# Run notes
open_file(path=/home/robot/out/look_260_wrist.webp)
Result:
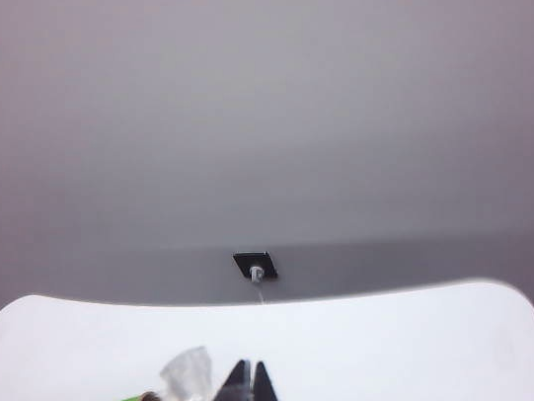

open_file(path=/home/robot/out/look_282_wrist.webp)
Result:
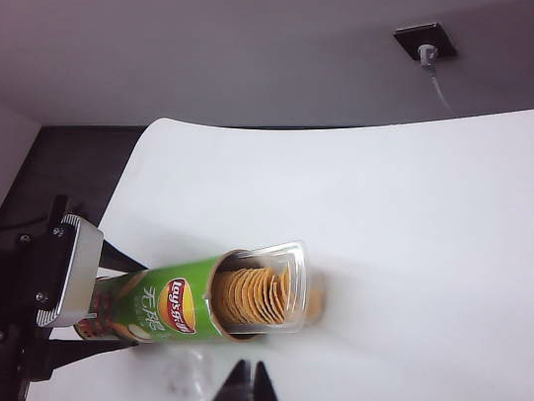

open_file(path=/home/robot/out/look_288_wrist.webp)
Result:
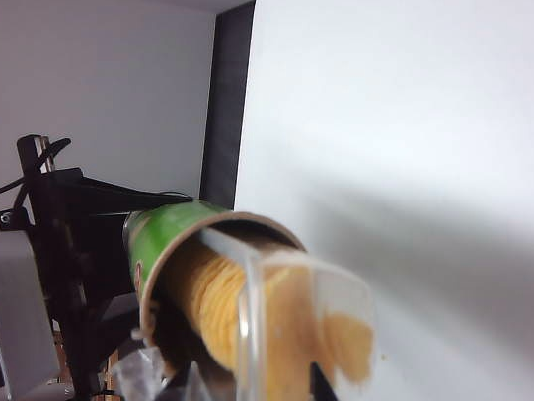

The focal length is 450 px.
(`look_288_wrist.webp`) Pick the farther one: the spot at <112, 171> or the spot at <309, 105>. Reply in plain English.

Comparing the spot at <112, 171> with the spot at <309, 105>, the object at greater depth is the spot at <112, 171>.

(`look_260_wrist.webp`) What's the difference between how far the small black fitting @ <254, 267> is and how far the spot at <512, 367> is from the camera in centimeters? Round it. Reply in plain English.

Taking the spot at <512, 367> as the reference, the small black fitting @ <254, 267> is farther away by 66 centimeters.

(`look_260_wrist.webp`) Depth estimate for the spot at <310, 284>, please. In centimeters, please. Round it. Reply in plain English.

From where the picture was taken, the spot at <310, 284> is about 105 centimeters away.

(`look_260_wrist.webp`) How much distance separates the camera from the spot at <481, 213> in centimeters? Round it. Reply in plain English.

The camera sees the spot at <481, 213> at a depth of 80 centimeters.

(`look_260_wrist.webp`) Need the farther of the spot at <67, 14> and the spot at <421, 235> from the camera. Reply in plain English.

Of the spot at <67, 14> and the spot at <421, 235>, the one farther from the camera is the spot at <421, 235>.

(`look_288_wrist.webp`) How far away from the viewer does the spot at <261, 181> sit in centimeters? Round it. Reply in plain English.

In camera coordinates, the spot at <261, 181> has a depth of 53 centimeters.

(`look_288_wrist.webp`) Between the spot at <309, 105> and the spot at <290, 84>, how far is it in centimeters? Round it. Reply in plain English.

The Euclidean distance from the spot at <290, 84> to the spot at <309, 105> measures 6 centimeters.

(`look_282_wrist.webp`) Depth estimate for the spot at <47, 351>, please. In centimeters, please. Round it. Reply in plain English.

From the lens, the spot at <47, 351> is about 36 centimeters away.

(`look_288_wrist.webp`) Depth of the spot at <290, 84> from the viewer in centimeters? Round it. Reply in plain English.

The spot at <290, 84> appears at a camera distance of 46 centimeters.

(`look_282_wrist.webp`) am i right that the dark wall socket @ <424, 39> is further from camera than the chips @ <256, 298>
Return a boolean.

true

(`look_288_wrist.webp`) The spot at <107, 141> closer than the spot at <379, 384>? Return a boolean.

false

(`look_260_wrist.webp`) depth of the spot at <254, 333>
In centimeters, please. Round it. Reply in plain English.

The scene depth at the spot at <254, 333> is 52 centimeters.

